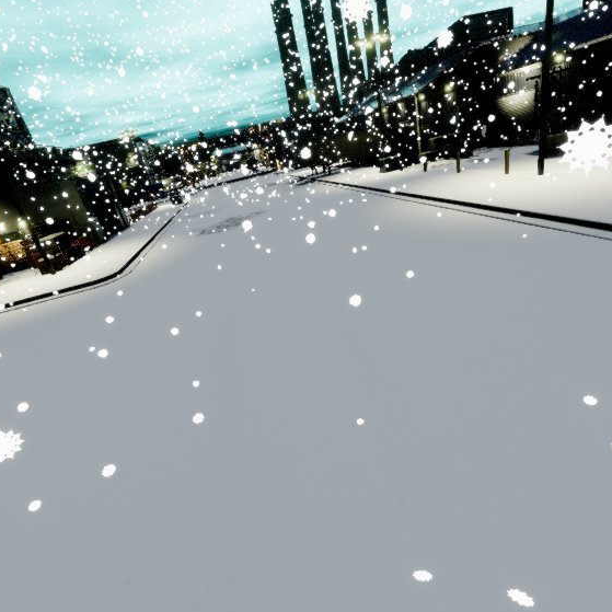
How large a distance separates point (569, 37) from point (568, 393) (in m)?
30.6

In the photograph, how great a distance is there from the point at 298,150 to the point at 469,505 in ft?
123

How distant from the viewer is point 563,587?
2920 mm

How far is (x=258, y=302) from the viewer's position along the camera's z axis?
1003cm

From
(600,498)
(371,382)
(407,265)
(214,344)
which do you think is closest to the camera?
(600,498)

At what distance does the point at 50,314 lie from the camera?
13.5m

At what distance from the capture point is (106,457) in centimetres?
554

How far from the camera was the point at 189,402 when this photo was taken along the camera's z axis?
6.40m

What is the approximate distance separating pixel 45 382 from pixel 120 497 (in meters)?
5.22

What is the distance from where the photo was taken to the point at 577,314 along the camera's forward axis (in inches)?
248

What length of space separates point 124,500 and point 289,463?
227 cm

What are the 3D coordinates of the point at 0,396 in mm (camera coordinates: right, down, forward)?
(-7138, 2118, 8188)

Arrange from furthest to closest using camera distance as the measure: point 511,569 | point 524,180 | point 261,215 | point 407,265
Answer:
point 261,215
point 524,180
point 407,265
point 511,569

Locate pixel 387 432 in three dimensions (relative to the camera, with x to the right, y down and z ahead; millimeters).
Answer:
(1101, 1721, 4769)

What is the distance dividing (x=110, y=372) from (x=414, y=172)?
24669 millimetres

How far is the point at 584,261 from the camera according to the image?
319 inches

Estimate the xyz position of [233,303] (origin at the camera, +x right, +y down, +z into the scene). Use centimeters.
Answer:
(-214, -7, 1040)

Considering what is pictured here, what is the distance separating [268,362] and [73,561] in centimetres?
397

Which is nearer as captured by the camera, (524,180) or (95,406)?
(95,406)

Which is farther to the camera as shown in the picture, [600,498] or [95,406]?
[95,406]

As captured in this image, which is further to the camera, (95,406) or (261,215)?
(261,215)

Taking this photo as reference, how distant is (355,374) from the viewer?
20.0ft

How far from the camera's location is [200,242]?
66.7 feet
